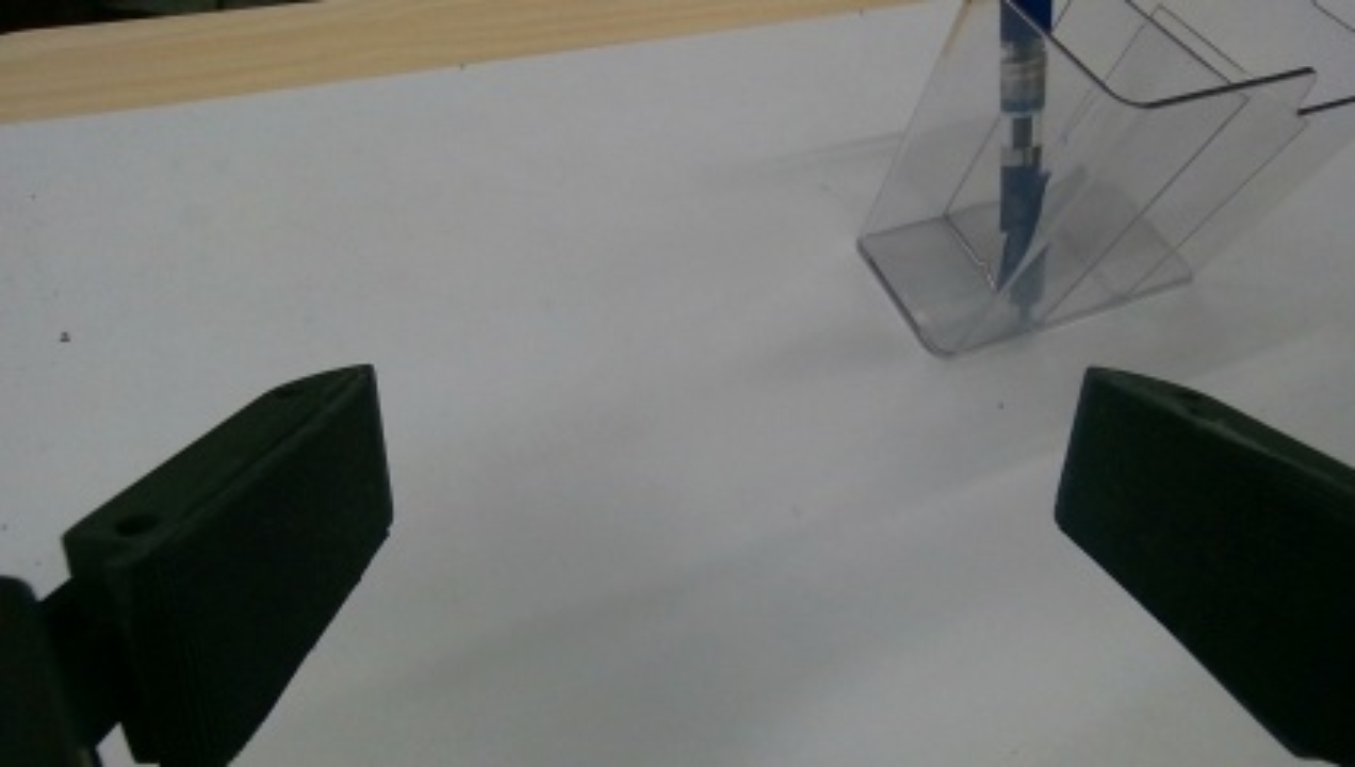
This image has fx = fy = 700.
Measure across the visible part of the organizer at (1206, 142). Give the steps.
True size ≈ 12.9 cm
Edges: (886, 177), (1305, 177)
Size in the image = 1305 − 886 = 419 px
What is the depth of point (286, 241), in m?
0.238
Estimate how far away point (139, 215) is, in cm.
23.6
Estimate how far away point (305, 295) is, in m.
0.226
